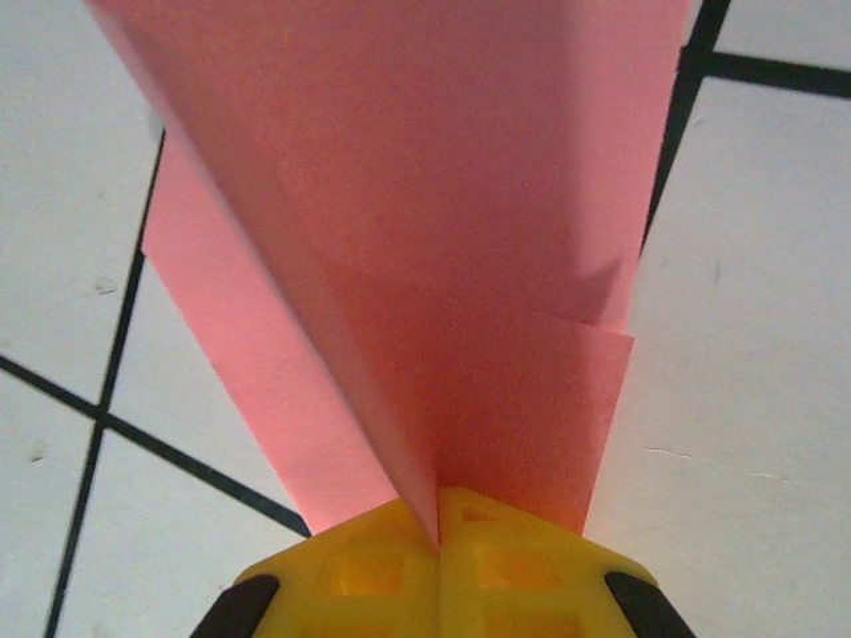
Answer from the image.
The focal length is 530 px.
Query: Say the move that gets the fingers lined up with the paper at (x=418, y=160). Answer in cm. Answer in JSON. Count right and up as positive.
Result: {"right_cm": -0.3, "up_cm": 5.7}
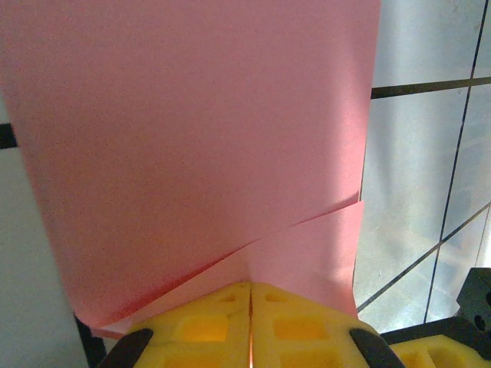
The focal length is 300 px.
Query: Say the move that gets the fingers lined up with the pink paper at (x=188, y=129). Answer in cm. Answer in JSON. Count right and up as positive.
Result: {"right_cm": -1.4, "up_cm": 5.3}
